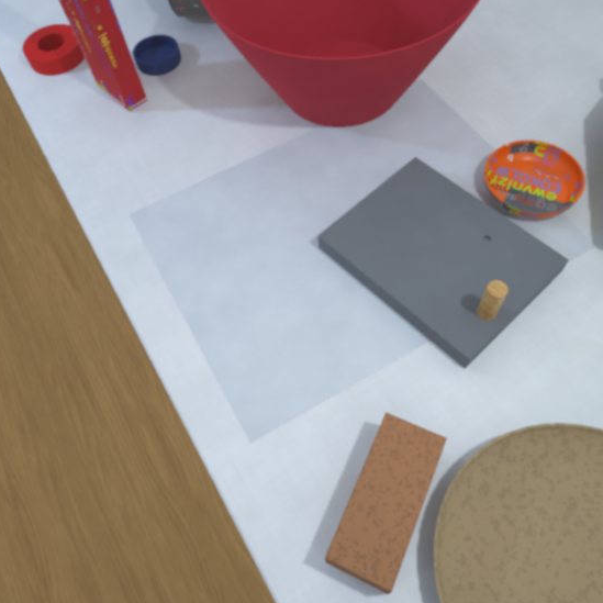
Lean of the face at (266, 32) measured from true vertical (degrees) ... 27
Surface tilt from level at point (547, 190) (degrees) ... 0
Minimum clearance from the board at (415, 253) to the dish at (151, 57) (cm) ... 29
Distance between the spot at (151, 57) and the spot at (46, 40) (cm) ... 13
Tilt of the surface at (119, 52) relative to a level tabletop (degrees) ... 90
